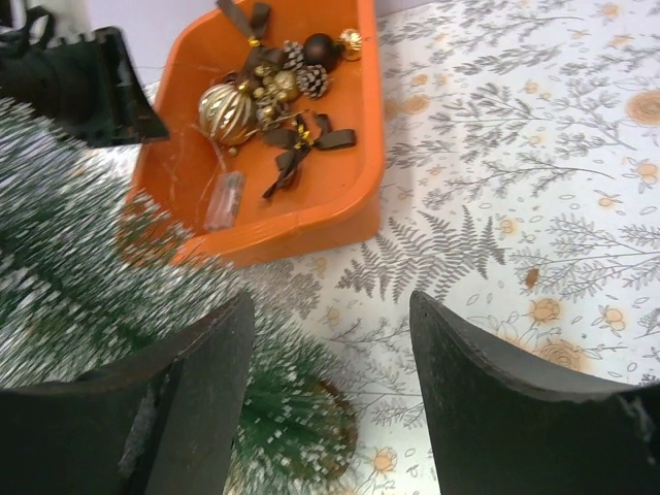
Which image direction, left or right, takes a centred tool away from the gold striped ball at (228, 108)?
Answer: right
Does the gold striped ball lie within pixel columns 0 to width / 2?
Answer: yes
